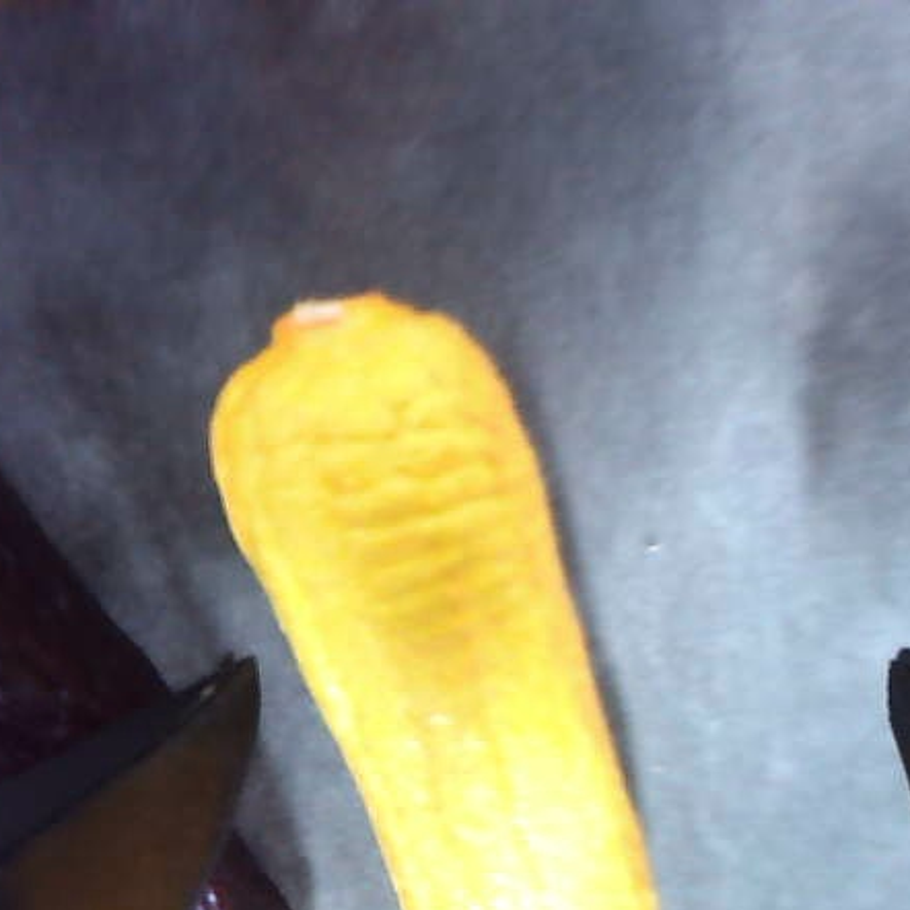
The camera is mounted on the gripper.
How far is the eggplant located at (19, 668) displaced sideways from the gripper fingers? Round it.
7 cm left.
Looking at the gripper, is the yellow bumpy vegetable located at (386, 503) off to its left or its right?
Left.
